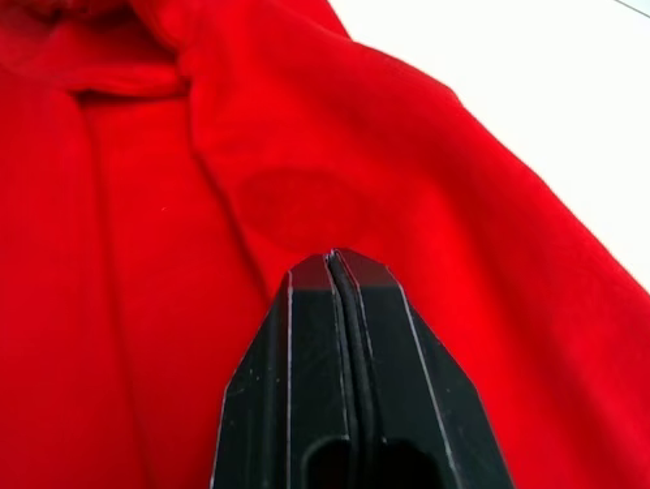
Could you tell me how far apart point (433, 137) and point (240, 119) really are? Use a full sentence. From point (433, 137) to point (240, 119) it is 2.4 in.
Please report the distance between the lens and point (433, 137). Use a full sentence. The camera sees point (433, 137) at a depth of 5.3 in.
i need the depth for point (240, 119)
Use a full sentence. The camera sees point (240, 119) at a depth of 6.3 in.
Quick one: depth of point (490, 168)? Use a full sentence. Point (490, 168) lies at roughly 4.9 in from the camera.
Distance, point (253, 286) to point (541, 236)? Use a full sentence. The distance of point (253, 286) from point (541, 236) is about 2.6 in.
